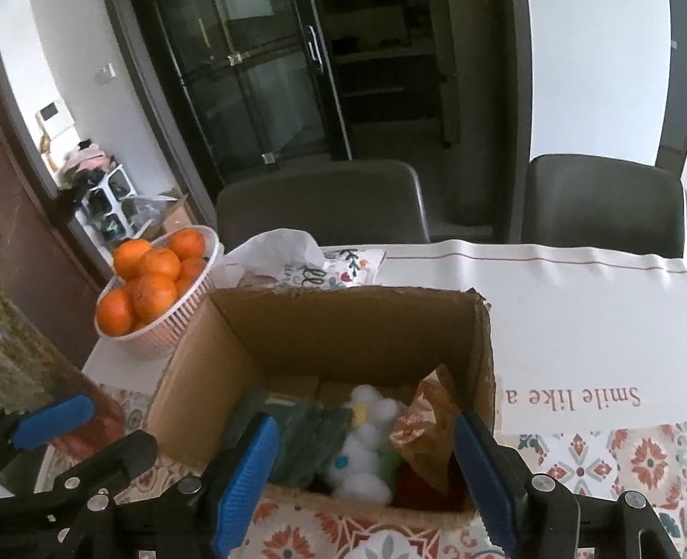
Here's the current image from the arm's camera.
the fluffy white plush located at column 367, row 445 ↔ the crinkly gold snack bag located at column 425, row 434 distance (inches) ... 2.1
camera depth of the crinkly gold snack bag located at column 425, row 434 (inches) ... 8.2
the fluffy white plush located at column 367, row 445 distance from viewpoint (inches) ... 9.4
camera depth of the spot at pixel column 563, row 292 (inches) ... 15.3
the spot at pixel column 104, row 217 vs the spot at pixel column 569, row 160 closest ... spot at pixel column 569, row 160
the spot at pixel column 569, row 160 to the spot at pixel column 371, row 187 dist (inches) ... 13.3
